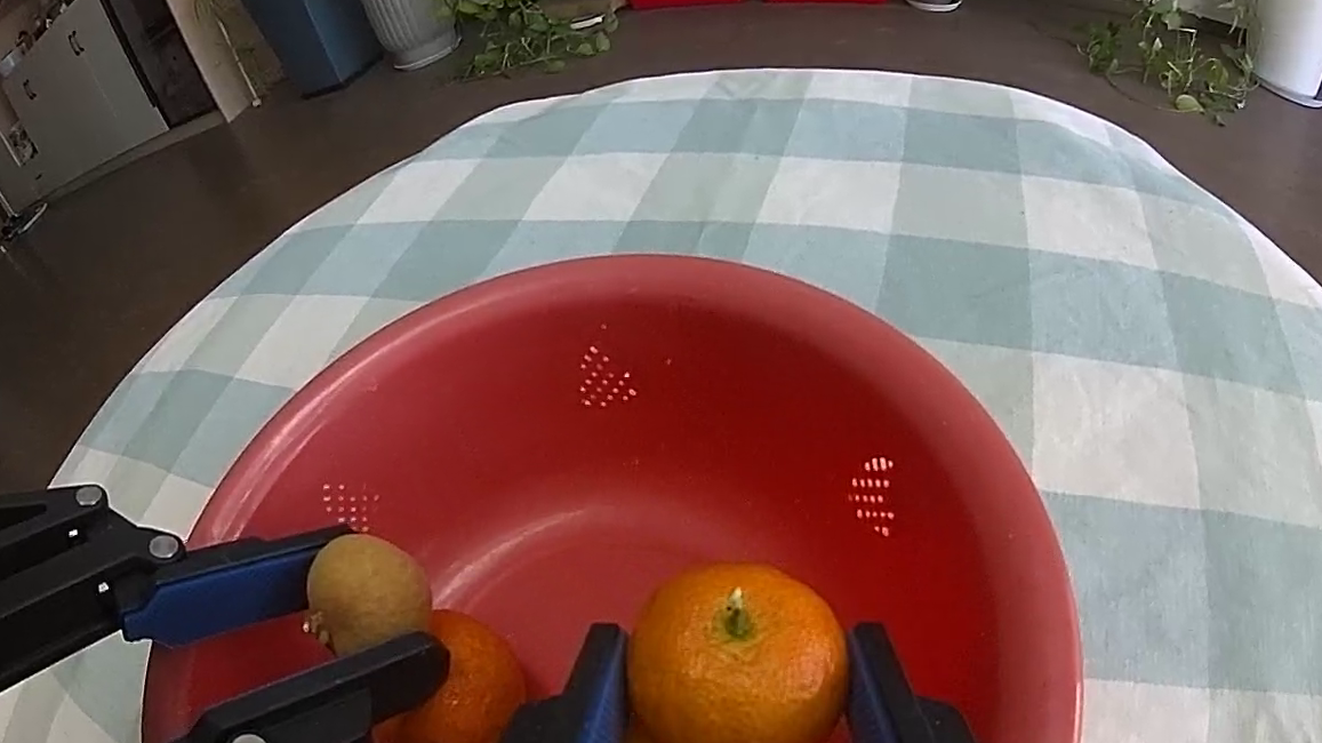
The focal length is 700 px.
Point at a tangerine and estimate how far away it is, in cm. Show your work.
Position in the image: (734, 649)
Opposite edges: (627, 673), (846, 673)
Size in pixels = 846 - 627 = 219 px
Real size ≈ 3.5 cm
Distance = focal length · real size / size in pixels = 700 · 3.5 / 219 = 11.2 cm
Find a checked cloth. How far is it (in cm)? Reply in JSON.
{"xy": [1305, 633], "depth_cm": 14.1}
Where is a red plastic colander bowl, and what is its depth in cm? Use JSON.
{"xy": [569, 432], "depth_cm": 18.9}
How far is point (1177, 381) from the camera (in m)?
0.194
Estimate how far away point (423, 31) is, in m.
1.678
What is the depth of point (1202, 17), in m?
1.228
